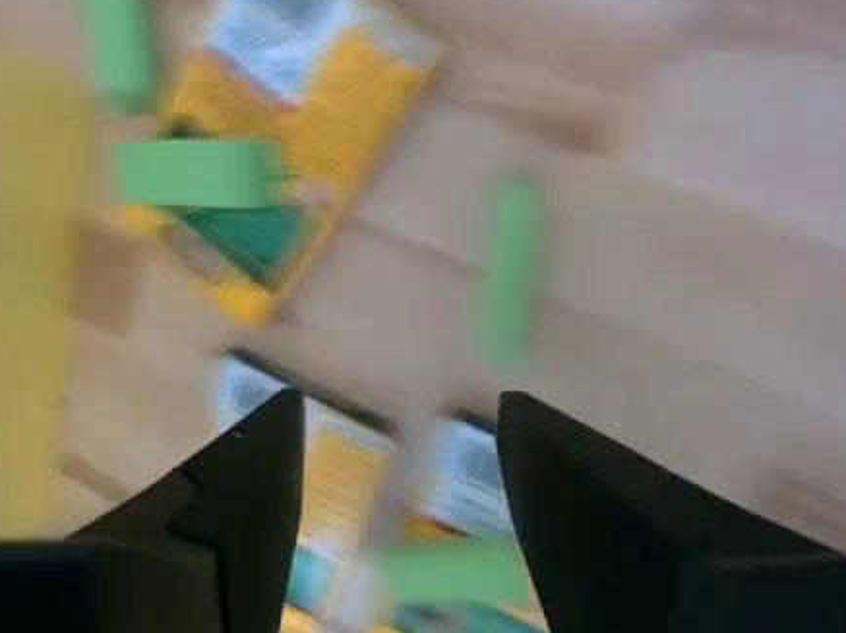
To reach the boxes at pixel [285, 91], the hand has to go left.
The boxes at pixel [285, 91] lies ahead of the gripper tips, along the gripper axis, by 0.113 m.
